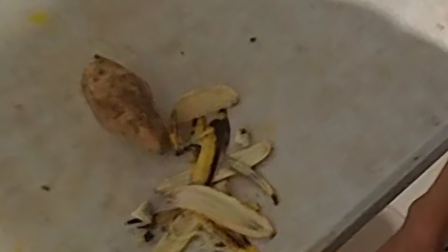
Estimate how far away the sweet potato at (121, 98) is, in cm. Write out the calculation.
Edges: (84, 68), (172, 149)
Real size: about 13.8 cm
Size in pixels = sqrt((172 - 84)^2 + (149 - 68)^2) = 120 px
Focal length: about 580 px
Depth = focal length * real size / size in pixels = 580 * 13.8 / 120 = 66.7 cm
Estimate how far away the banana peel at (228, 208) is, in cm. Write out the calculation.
Edges: (170, 190), (274, 234)
Real size: about 12.5 cm
Size in pixels = sqrt((274 - 170)^2 + (234 - 190)^2) = 113 px
Depth = focal length * real size / size in pixels = 580 * 12.5 / 113 = 64.2 cm
